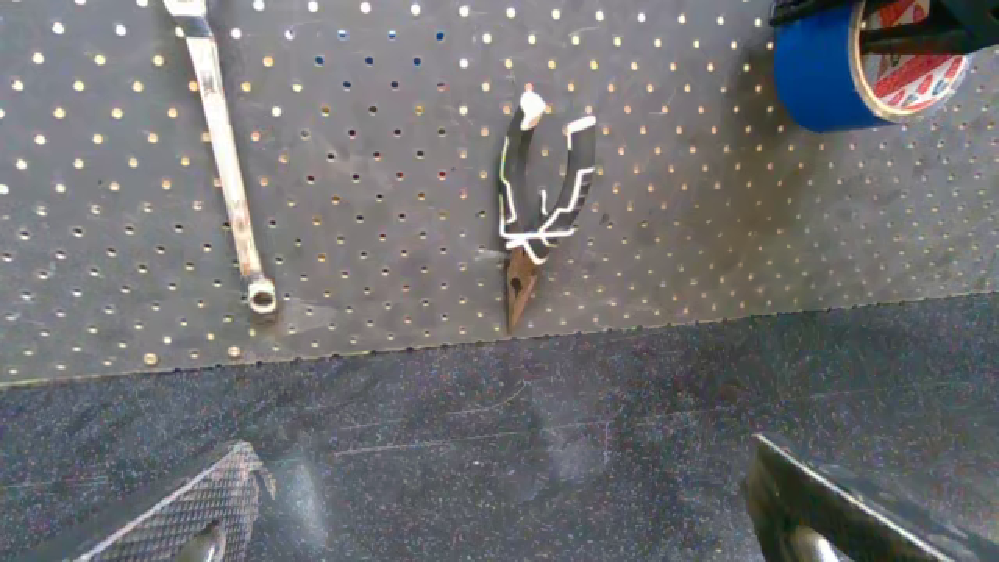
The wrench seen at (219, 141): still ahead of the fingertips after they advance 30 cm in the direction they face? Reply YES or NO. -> NO
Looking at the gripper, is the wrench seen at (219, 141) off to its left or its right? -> left
